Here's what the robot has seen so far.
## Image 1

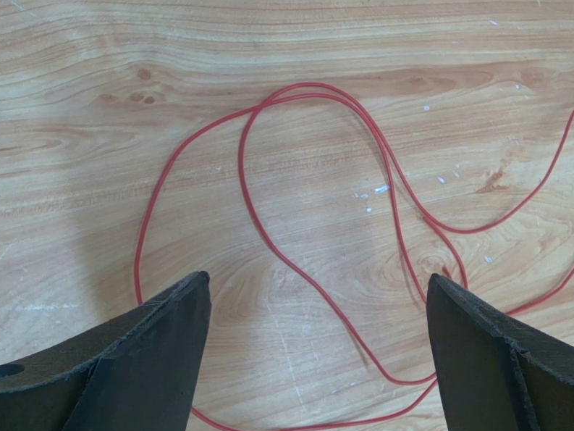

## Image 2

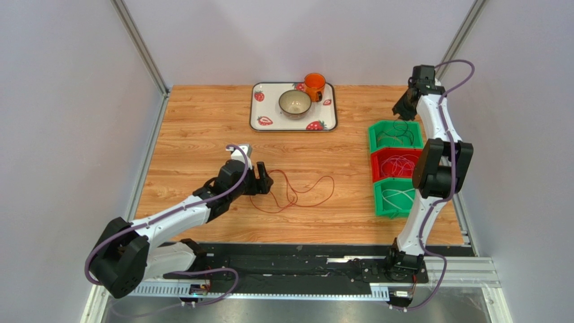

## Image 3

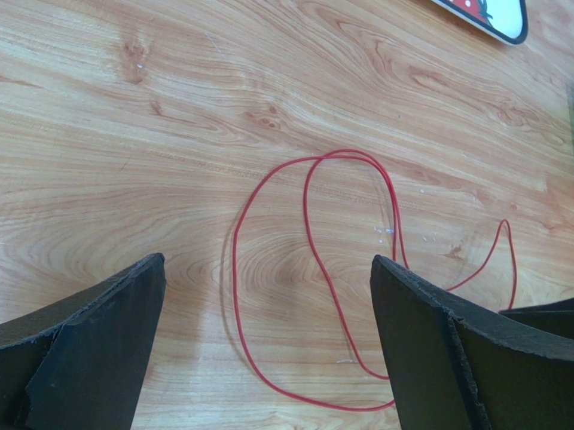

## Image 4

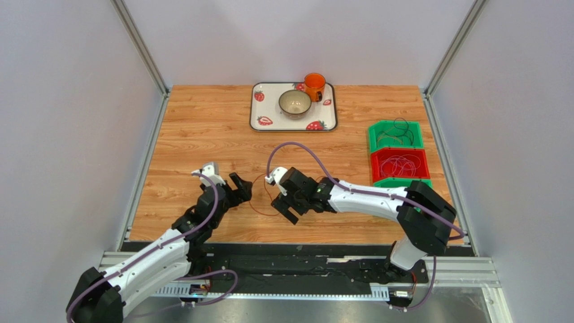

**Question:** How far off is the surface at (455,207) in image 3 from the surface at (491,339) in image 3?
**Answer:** roughly 11.5 in

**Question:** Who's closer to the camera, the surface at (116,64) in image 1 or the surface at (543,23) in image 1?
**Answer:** Going with the surface at (116,64) in image 1.

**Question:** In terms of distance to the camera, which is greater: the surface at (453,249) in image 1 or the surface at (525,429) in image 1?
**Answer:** I think the surface at (453,249) in image 1.

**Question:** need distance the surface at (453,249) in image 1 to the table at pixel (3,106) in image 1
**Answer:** I get 8.7 in.

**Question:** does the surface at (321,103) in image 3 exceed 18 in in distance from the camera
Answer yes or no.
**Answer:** no

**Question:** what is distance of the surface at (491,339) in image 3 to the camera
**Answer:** Estimated at 2.9 in.

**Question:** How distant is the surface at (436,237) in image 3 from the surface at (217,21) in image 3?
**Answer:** Around 9.2 in, point to point.

